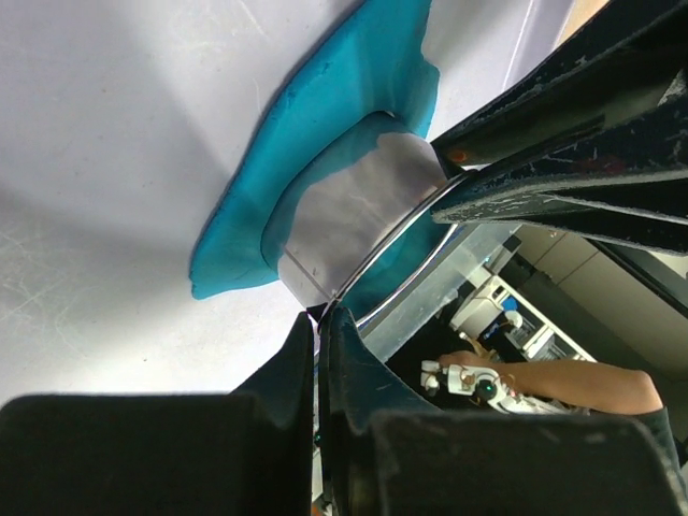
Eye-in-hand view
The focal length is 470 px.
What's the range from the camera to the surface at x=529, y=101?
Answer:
12.4 cm.
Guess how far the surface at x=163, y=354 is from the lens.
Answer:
15.5 cm.
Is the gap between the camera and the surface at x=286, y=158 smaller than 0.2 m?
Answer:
Yes.
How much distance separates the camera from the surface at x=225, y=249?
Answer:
13.0 cm.
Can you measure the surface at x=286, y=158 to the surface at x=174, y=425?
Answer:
9.4 cm.
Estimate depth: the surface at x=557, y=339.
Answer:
372.0 cm.
